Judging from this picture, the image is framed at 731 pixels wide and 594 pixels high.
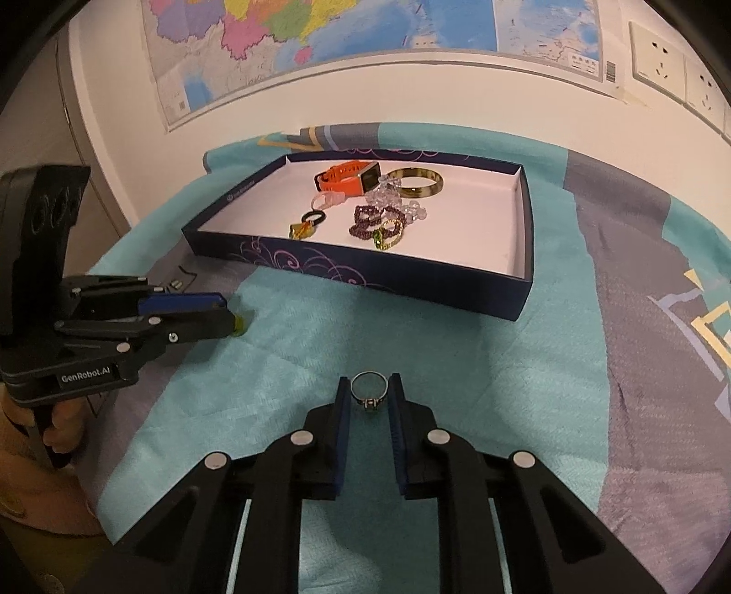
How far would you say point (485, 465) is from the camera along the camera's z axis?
7.0cm

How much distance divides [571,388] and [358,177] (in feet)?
0.797

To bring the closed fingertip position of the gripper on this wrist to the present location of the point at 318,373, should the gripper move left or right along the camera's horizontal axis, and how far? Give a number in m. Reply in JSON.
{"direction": "left", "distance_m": 0.027}

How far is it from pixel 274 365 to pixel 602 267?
0.814 feet

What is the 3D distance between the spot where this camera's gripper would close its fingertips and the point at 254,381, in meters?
0.066

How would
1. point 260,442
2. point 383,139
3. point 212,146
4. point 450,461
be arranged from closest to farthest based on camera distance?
point 450,461, point 260,442, point 383,139, point 212,146

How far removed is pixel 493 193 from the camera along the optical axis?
9.51 inches

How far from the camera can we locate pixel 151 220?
1.217 ft

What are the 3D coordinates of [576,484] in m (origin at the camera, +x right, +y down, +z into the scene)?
(0.094, 0.076, 0.082)

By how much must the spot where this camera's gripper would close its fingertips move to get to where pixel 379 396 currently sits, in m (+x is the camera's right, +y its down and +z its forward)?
(0.005, 0.002, 0.000)

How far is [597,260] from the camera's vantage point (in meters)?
0.166

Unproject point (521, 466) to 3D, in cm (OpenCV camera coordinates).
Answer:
(4.3, 4.2, 6.1)

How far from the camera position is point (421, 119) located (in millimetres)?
308

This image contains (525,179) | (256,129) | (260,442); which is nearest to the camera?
(260,442)

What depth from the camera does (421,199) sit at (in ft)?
0.800

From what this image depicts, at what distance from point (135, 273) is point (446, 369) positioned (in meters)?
0.362

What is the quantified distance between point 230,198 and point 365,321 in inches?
9.18

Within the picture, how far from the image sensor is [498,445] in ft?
0.344

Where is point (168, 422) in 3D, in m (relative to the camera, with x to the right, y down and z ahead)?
(-0.122, 0.066, 0.131)

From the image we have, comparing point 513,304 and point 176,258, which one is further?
point 176,258

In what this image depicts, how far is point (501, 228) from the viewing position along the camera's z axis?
8.02 inches

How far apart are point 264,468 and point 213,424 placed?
8.8 cm

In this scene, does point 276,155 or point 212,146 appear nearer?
point 276,155

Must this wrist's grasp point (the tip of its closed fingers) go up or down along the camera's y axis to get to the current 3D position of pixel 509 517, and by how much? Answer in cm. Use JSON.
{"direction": "down", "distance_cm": 1.9}

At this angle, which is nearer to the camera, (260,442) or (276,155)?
(260,442)

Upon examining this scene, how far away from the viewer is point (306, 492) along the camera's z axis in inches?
2.61

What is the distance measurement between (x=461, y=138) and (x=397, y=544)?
0.394m
